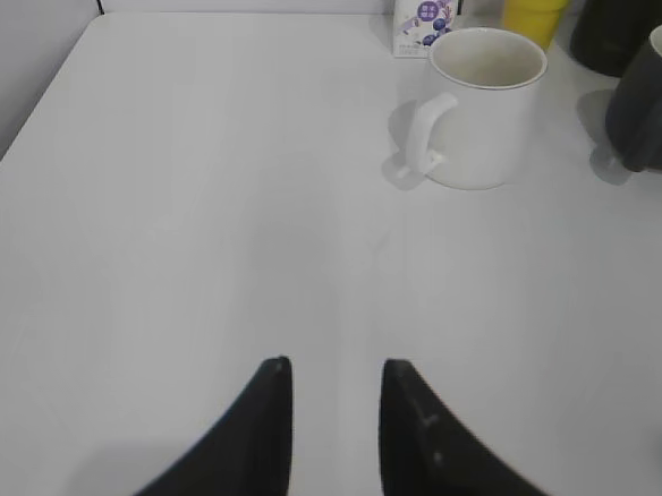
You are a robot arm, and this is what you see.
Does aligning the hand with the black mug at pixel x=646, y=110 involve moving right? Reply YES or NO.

YES

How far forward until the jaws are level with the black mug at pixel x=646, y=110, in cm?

31.1

